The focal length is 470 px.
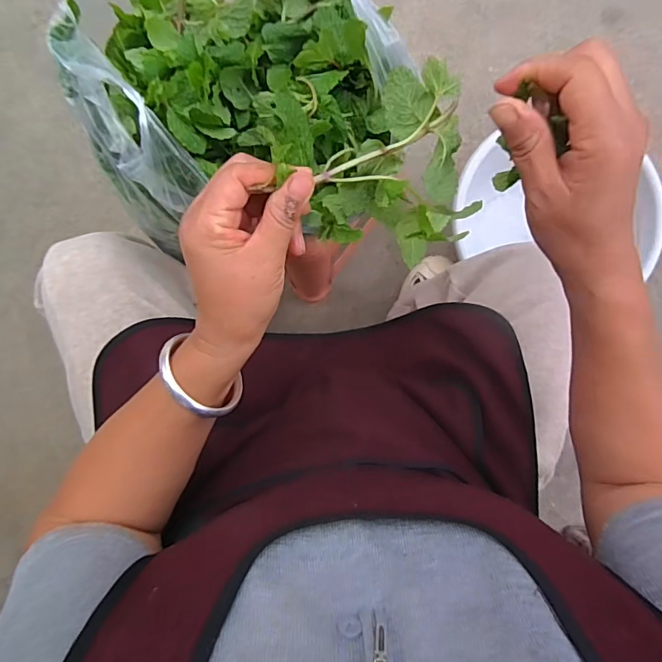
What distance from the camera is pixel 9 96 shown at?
0.804 m

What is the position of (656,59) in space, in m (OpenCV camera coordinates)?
(0.640, -0.534, 0.932)

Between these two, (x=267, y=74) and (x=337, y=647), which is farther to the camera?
(x=267, y=74)

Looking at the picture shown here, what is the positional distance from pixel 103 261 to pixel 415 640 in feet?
1.325

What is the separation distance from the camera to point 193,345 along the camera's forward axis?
316 millimetres

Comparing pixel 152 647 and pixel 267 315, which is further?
pixel 267 315

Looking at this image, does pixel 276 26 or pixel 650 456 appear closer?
pixel 650 456

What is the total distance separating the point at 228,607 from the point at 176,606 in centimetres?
2.5

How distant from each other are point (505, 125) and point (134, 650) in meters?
0.305

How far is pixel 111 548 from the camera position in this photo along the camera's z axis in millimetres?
300

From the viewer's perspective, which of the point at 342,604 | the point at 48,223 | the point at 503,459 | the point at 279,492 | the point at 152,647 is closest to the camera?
the point at 152,647

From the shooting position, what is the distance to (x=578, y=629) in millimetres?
213

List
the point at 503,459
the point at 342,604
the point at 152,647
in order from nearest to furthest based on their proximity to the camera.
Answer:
the point at 152,647, the point at 342,604, the point at 503,459

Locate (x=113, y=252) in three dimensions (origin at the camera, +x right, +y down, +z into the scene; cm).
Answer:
(-21.3, -7.6, 46.3)

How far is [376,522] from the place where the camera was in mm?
276

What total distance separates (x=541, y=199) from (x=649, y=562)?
0.701 feet

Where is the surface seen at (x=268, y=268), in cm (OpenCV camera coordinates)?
(-3.7, -3.7, 28.2)

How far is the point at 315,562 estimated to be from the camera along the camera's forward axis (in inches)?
10.04

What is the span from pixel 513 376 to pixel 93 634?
39.2 centimetres

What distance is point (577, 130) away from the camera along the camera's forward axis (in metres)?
0.235

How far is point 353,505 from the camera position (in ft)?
0.950

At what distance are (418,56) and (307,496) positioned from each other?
0.904 metres

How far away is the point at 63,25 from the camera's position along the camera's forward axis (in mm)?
397
